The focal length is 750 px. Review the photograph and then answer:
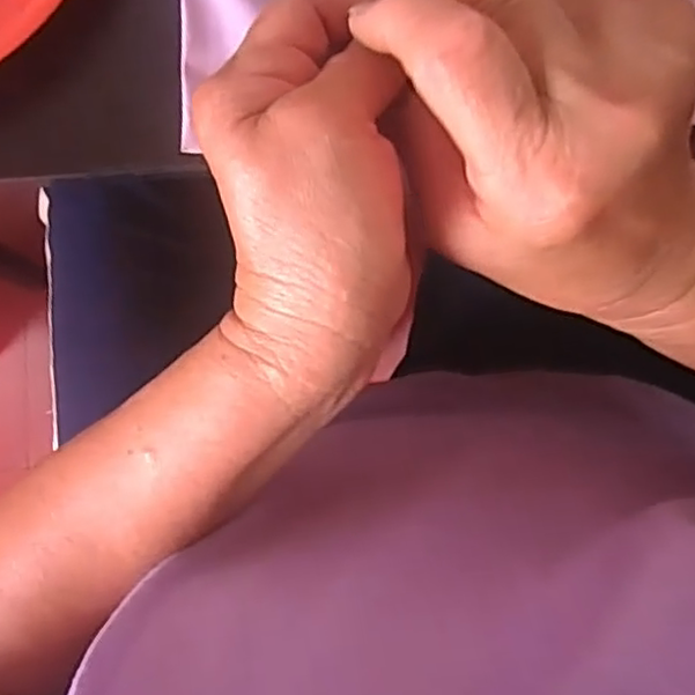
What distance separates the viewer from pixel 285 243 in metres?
0.215

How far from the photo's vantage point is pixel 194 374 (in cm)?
23.8

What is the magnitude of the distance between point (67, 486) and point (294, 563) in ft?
0.270

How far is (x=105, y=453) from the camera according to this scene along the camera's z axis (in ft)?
0.815

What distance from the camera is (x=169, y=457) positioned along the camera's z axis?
240 millimetres

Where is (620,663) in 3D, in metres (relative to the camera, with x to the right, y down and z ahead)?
(0.066, 0.080, 0.218)

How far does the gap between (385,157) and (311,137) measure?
27 millimetres

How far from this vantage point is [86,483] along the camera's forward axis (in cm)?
25.1

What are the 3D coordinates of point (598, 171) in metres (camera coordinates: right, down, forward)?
(0.058, -0.044, 0.200)

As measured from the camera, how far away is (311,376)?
22.8cm

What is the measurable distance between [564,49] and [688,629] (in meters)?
0.158

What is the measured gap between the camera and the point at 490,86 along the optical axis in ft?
0.642

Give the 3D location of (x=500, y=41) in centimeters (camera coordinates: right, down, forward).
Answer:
(3.6, -7.7, 19.7)

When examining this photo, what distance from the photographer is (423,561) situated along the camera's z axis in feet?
0.809

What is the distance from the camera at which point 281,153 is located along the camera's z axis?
0.208 metres

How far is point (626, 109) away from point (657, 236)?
0.054 meters

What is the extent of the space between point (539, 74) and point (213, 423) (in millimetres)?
133
